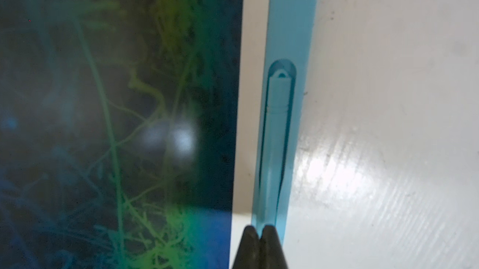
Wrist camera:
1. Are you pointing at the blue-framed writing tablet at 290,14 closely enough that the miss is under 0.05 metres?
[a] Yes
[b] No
[b]
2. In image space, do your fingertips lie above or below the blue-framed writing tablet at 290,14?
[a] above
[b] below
[b]
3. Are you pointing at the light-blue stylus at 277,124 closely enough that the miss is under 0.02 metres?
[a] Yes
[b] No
[b]
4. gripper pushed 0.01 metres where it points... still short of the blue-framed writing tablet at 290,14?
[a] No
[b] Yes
[b]
